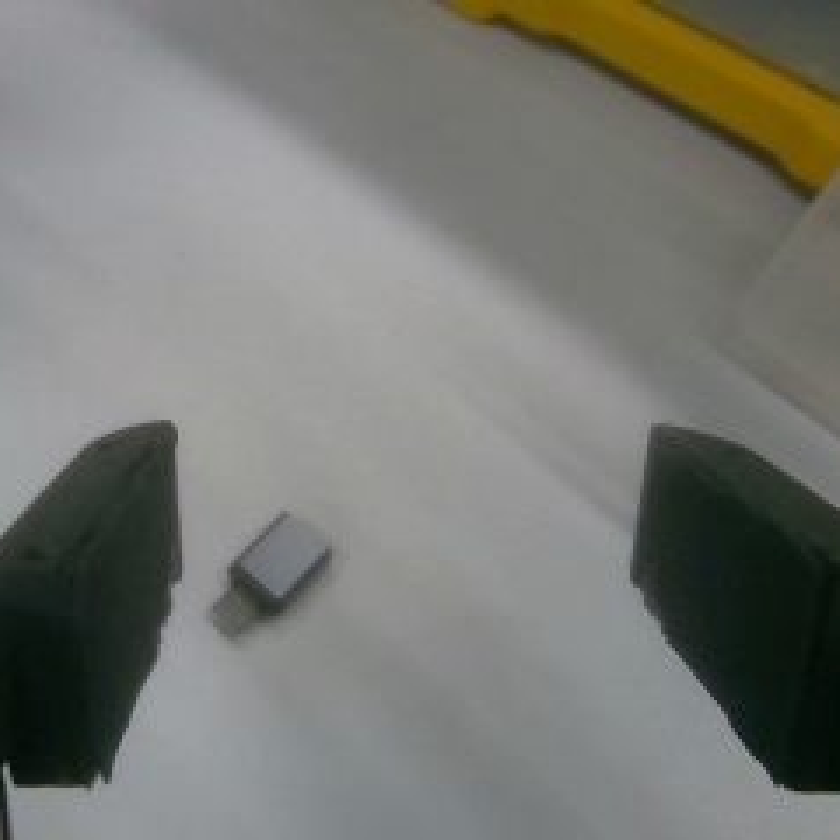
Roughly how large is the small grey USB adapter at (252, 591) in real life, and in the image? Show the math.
Real size ≈ 2.9 cm
Edge pixels: (217, 627), (314, 530)
Size in pixels = √((314 − 217)² + (627 − 530)²) = 137 px
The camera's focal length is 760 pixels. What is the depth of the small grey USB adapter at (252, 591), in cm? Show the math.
Distance = focal length × real size / size in pixels = 760 × 2.9 / 137 = 16.1 cm
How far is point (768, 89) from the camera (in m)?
0.217
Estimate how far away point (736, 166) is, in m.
0.234
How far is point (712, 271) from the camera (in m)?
0.214
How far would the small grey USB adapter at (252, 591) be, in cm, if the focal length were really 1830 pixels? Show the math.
Distance = focal length × real size / size in pixels = 1830 × 2.9 / 137 = 38.7 cm
